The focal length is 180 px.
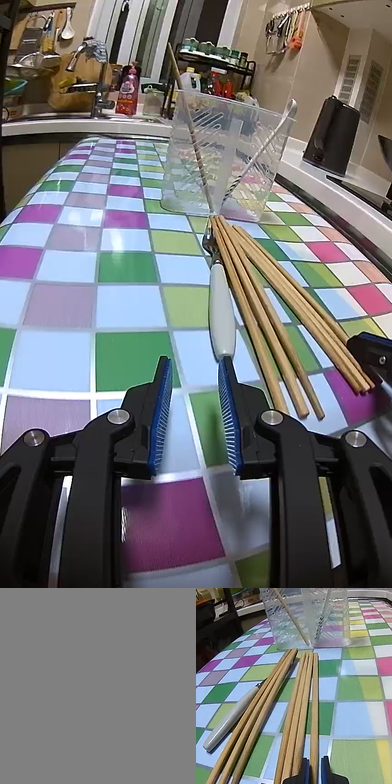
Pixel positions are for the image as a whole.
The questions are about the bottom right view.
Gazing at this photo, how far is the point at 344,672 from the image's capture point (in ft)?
0.721

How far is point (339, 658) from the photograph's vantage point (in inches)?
10.01

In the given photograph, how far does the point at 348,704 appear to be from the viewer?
0.554ft

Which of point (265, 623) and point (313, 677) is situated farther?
point (265, 623)

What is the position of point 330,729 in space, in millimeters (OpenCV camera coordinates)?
(32, 38, 147)

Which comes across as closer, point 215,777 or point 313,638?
point 215,777

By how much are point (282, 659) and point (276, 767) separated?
0.187 metres

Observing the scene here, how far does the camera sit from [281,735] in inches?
6.13

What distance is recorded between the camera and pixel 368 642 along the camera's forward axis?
283 mm

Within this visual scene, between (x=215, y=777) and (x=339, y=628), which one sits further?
(x=339, y=628)

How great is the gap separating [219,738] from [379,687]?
18.0cm

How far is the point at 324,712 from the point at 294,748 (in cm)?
5.0

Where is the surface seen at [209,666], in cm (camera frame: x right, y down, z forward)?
(-18.9, -5.1, 36.1)

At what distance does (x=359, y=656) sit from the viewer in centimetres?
24.7

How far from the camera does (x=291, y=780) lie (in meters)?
0.086

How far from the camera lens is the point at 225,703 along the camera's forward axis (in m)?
0.225

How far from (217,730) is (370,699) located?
6.39 inches

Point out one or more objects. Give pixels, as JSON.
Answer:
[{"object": "clear holder", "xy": [302, 605]}]
